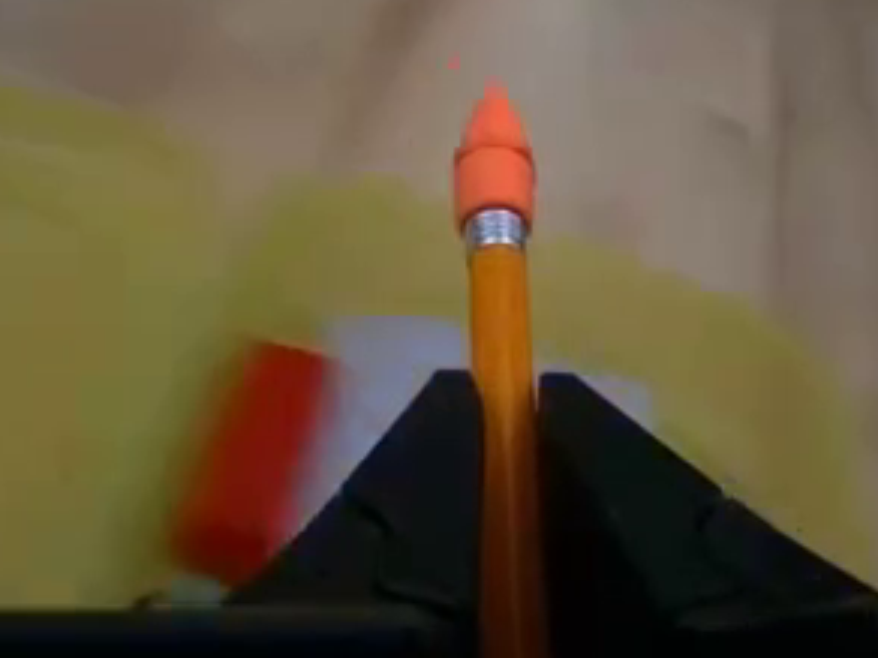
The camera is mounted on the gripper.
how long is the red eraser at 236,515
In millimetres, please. approx. 50 millimetres
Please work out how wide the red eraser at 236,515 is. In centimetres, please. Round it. approx. 2 centimetres
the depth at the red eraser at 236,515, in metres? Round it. approx. 0.19 metres
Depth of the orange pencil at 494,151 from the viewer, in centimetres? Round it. approx. 12 centimetres
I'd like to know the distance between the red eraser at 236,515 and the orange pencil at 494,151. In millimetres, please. approx. 102 millimetres
